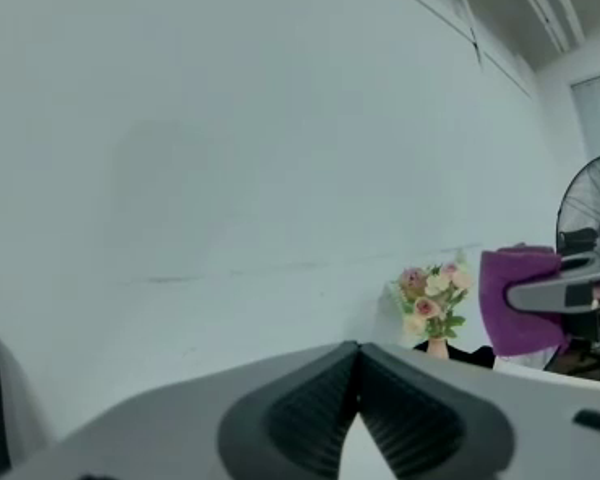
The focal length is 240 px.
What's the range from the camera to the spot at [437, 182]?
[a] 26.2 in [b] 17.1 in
[a]
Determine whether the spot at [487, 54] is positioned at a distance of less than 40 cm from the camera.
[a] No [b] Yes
[a]
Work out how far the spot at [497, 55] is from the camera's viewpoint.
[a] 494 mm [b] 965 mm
[b]
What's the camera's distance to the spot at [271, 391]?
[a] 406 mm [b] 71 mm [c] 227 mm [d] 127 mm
[b]
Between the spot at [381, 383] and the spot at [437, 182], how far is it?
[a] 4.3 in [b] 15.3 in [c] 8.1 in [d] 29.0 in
[d]
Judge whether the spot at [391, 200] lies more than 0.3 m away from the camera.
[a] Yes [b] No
[a]
